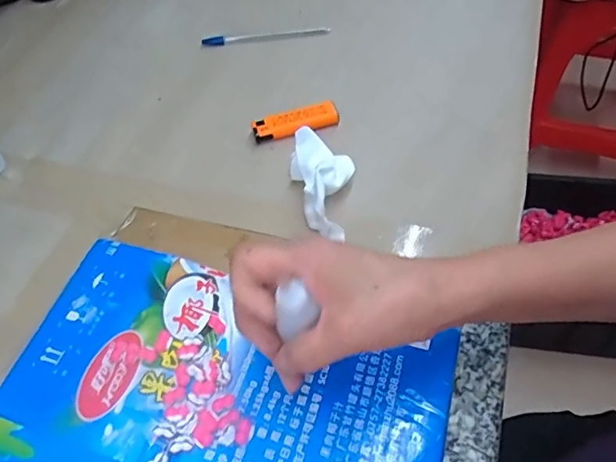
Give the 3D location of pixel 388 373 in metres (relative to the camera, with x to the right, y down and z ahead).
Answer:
(0.052, 0.093, 0.327)

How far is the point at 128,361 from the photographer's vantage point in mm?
344

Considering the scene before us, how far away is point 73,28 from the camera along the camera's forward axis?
0.606m

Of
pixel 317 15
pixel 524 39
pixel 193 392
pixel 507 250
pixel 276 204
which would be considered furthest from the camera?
pixel 317 15

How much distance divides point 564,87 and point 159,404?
1483mm

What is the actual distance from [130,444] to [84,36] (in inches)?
19.15

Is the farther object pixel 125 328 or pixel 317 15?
pixel 317 15

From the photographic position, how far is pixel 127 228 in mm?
420

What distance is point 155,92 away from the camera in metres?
0.520

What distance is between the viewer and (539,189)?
1.145 meters

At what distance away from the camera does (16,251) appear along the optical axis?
0.416m

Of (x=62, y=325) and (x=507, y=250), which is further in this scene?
(x=62, y=325)

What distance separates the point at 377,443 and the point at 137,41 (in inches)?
19.65

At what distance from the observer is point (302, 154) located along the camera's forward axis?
0.412 meters

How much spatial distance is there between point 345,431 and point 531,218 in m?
1.005

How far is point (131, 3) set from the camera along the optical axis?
61.2 centimetres

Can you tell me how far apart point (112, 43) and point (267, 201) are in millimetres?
318

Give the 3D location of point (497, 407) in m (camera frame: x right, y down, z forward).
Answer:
(0.121, 0.113, 0.320)

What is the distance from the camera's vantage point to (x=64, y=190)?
0.454m

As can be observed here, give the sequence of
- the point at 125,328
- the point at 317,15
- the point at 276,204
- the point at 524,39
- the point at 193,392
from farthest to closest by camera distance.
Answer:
the point at 317,15 → the point at 524,39 → the point at 276,204 → the point at 125,328 → the point at 193,392

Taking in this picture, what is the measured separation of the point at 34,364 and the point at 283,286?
20.5cm

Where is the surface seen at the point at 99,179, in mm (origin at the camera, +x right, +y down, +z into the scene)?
(-191, -48, 460)

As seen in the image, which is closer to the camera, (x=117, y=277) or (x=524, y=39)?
(x=117, y=277)
